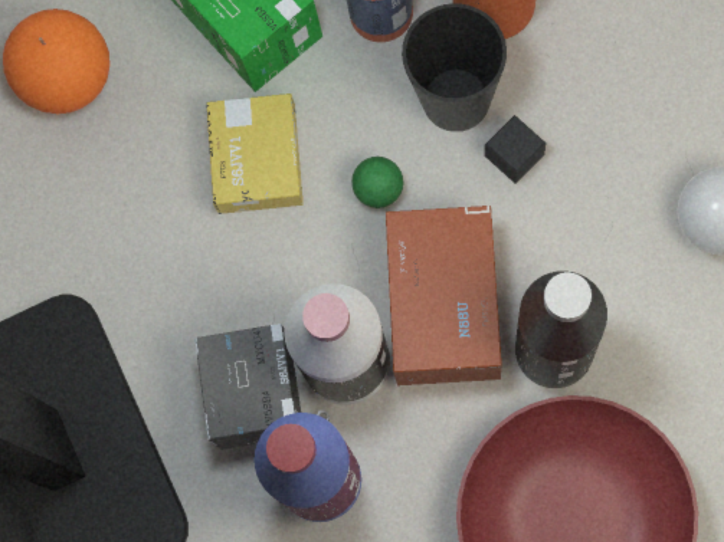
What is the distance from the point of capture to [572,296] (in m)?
1.02

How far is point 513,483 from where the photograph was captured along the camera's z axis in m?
1.18

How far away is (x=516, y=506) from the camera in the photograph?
1179 millimetres

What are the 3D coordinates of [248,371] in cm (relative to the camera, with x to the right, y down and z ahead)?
(-8.1, 7.2, 115.9)

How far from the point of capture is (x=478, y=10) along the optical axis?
3.824 ft

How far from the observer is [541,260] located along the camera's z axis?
122.5cm

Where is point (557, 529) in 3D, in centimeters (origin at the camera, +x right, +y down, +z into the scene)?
(14.3, 19.0, 117.3)

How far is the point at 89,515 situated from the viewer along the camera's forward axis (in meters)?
1.19

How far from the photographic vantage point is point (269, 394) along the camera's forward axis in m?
1.15

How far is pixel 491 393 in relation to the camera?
1.20 metres

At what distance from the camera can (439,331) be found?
115.6 centimetres
